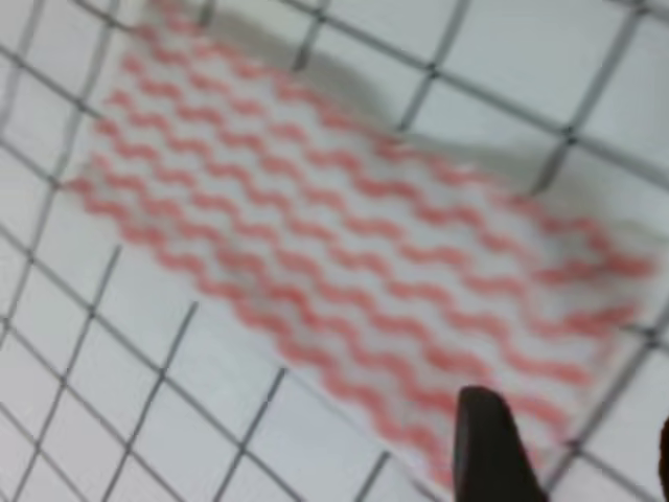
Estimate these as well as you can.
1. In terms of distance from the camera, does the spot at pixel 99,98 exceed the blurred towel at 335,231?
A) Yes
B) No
A
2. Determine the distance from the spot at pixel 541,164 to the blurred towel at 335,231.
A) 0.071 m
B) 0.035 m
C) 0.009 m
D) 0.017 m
A
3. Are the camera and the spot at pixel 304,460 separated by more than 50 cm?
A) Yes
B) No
B
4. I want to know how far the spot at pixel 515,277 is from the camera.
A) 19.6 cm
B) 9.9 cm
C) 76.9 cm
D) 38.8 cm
A
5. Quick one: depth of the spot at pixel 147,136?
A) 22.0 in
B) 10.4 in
B
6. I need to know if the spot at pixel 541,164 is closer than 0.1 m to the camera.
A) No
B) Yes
A
